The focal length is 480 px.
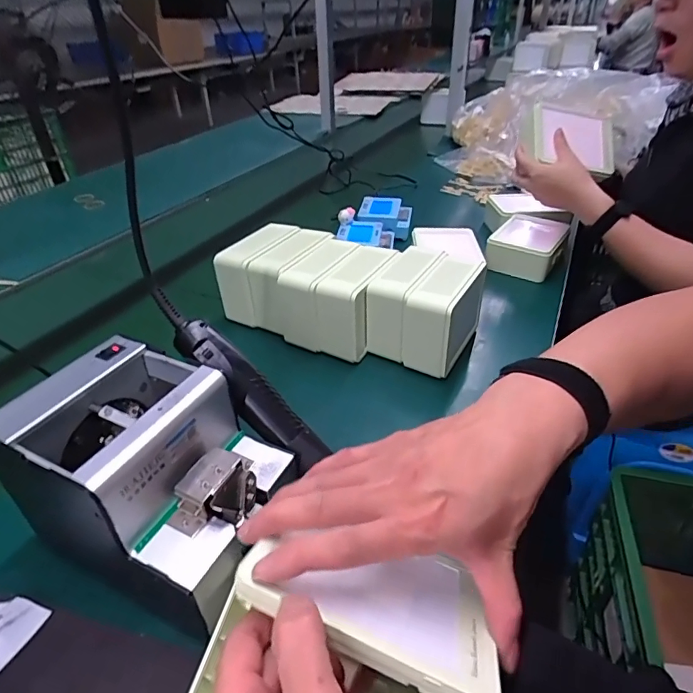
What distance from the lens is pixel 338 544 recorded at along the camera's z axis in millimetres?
237

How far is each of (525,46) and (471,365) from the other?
1.683 metres

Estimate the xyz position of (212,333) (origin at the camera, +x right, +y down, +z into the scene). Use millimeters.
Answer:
(-117, -12, 416)

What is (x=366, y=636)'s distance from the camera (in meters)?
0.226

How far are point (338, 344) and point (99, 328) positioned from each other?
13.00 inches

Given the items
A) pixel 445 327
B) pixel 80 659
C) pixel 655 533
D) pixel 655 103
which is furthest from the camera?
pixel 655 103

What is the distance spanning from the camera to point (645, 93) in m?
1.211

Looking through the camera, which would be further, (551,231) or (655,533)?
(655,533)

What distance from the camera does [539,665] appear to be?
1.506ft

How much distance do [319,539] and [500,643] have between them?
109 millimetres

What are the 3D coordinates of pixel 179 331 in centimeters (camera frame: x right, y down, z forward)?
(-14.4, -1.3, 41.0)

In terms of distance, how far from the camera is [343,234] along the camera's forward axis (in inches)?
32.76

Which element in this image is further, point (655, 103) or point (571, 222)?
point (655, 103)

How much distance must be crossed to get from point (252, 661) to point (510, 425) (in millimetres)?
175

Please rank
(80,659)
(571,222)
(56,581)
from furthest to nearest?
1. (571,222)
2. (56,581)
3. (80,659)

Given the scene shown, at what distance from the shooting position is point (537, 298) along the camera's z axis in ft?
2.464

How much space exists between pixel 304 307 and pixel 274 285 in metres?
0.051

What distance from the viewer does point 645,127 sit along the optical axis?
3.791ft

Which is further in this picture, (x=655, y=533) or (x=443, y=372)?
(x=655, y=533)

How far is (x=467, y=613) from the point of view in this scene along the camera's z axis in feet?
0.866

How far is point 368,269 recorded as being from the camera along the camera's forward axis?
58.9cm

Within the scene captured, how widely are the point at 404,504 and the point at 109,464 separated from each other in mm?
183

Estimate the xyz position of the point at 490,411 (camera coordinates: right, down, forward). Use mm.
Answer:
(85, 38, 282)
